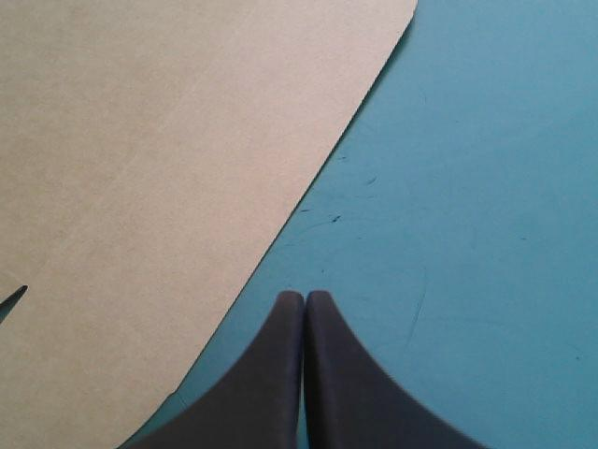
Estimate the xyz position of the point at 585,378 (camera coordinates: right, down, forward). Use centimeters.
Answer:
(13.2, 8.1, 21.4)

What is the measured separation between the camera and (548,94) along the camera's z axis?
0.943ft

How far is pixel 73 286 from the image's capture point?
0.238 meters

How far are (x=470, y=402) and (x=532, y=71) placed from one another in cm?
20.6

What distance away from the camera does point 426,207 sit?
257mm

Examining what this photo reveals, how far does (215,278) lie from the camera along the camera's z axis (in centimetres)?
23.6

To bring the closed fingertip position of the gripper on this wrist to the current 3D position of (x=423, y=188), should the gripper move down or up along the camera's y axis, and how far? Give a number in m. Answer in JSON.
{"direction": "up", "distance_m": 0.040}

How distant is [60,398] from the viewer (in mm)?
215

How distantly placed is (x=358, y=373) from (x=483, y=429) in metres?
0.163

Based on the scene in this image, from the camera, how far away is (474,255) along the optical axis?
243 millimetres

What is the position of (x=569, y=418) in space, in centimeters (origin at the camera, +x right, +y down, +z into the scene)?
(12.1, 9.6, 20.8)

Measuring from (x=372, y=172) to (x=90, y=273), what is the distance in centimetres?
16.2

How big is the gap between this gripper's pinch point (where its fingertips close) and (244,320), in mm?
114

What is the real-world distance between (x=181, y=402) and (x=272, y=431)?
172mm

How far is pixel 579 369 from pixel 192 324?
0.603 ft

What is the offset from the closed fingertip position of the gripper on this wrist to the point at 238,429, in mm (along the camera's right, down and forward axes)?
(-9, -2, -60)

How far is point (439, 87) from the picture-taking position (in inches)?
11.62

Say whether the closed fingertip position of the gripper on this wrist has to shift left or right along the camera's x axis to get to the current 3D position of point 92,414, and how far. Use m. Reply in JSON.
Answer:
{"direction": "left", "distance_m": 0.095}

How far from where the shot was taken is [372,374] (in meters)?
0.081

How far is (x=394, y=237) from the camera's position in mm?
250

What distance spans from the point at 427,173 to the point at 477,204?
0.106ft

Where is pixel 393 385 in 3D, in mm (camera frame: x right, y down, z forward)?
(16, 31, 78)
